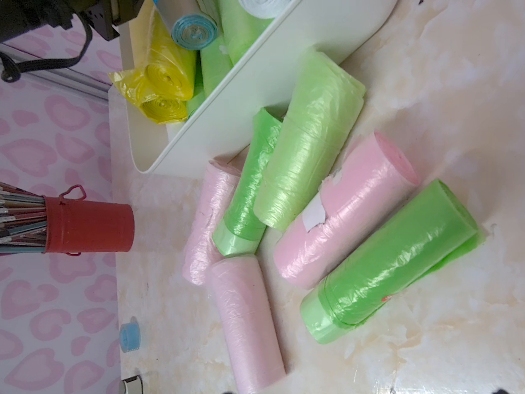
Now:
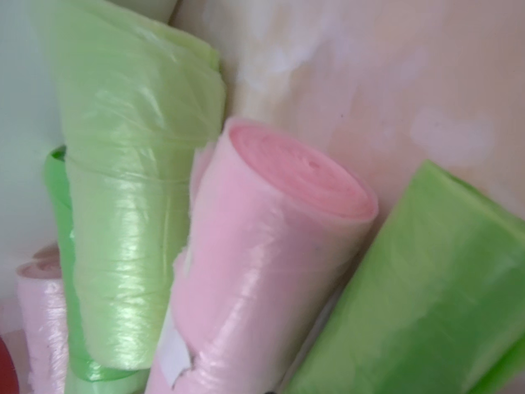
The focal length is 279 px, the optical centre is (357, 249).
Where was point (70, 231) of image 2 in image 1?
[260, 151]
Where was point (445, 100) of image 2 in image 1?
[462, 147]
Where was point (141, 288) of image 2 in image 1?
[296, 188]
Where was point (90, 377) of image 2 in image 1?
[235, 231]
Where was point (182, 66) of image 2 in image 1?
[353, 95]
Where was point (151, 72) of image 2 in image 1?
[341, 95]
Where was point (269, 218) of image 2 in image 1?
[382, 170]
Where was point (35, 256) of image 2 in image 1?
[214, 158]
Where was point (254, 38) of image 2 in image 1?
[384, 87]
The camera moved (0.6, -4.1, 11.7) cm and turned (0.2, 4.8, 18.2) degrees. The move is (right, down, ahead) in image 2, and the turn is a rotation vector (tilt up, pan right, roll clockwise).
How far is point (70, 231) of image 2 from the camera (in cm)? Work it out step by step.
Match in image 1: (260, 151)
Lens distortion: small, but non-square pixels can throw off triangulation
Depth by eye ≈ 14.0 cm
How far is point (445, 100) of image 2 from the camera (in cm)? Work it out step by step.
Match in image 1: (462, 147)
Lens distortion: small, but non-square pixels can throw off triangulation
Depth by eye ≈ 8.8 cm
